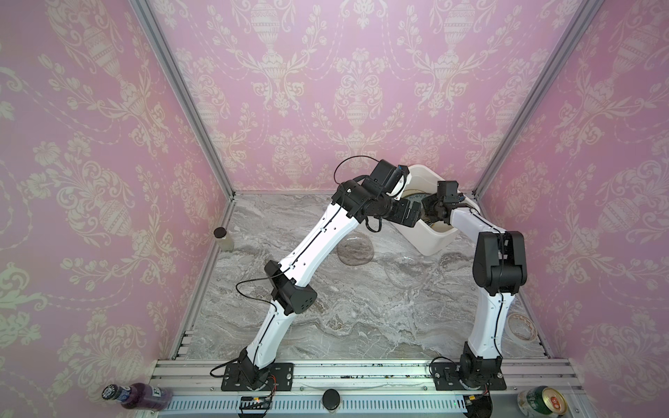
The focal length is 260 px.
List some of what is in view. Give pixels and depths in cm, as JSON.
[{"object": "glass jar with black lid", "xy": [226, 243], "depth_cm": 98.0}]
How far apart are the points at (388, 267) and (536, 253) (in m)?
0.52
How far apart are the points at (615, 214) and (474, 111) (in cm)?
52.8
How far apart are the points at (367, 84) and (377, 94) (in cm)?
5.1
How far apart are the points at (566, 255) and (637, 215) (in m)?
0.23
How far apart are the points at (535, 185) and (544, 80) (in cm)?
34.3
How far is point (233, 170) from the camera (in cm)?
118.6
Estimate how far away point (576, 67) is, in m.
0.75
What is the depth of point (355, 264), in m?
1.00
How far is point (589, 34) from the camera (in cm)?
72.0
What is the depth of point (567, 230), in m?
0.79
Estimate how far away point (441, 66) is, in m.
0.84
